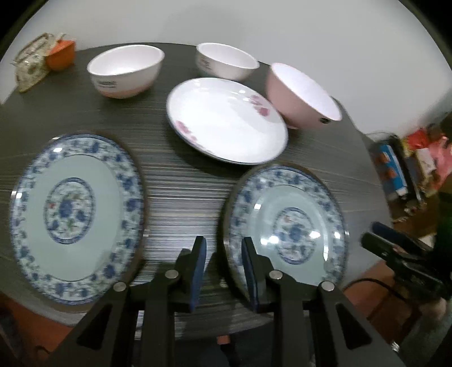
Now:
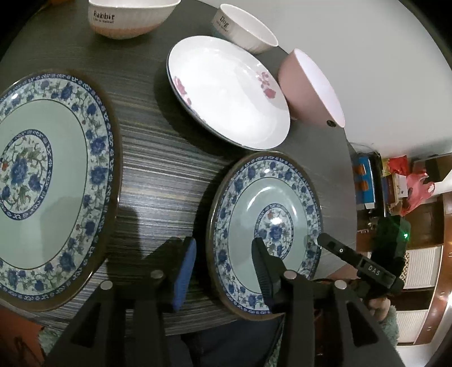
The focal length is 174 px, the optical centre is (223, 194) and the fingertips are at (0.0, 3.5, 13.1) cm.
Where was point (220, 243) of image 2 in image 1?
[237, 246]
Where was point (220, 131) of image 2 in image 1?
[224, 156]
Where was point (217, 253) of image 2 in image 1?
[236, 256]
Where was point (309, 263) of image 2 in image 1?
[338, 258]
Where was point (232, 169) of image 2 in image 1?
[238, 184]
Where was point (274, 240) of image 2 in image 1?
[295, 241]
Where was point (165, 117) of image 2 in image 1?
[177, 155]
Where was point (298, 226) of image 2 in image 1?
[319, 224]
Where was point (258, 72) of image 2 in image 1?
[248, 96]
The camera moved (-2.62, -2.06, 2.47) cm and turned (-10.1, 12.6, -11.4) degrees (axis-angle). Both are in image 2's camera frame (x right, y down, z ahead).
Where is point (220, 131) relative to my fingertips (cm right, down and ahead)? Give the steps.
Same point in image 1: (224, 156)
Lens distortion: small
With the camera's turn undone = (224, 156) rotated by (10.1, -12.6, 11.4) degrees = (196, 118)
Shift in x = 196 - 220 = -24 px
Pixels from centre = 196 - 223 = -27 px
Depth = (focal length × move right - pixels from centre × move ahead) / shift = (174 × (-2.62) - (-27) × 2.47) / (-24) = (-455.88 - (-66.69)) / (-24) = -389.19 / (-24) = 16.2 cm
Right of the camera ≈ -0.3 cm
Down from the camera ≈ -6.2 cm
Offset = (right, down, depth) - fingertips = (-0.3, -6.2, 16.2) - (0.0, 3.5, 13.1) = (-0.3, -9.7, 3.1) cm
Would the fingertips close on that exact spot? no
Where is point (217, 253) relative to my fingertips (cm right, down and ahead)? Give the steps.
Same point in image 1: (236, 256)
Lens distortion: small
With the camera's turn undone = (236, 256) rotated by (10.1, -12.6, 11.4) degrees = (189, 221)
Shift in y = 221 - 253 = -32 px
Pixels from centre = 221 - 194 = 27 px
Depth = (focal length × move down - pixels from centre × move ahead) / shift = (174 × (-2.06) - 27 × 2.47) / (-32) = (-358.44 - 66.69) / (-32) = -425.13 / (-32) = 13.3 cm
Right of the camera ≈ -0.5 cm
Down from the camera ≈ 4.7 cm
Offset = (right, down, depth) - fingertips = (-0.5, 4.7, 13.3) - (0.0, 3.5, 13.1) = (-0.5, 1.2, 0.2) cm
Would the fingertips close on that exact spot? maybe
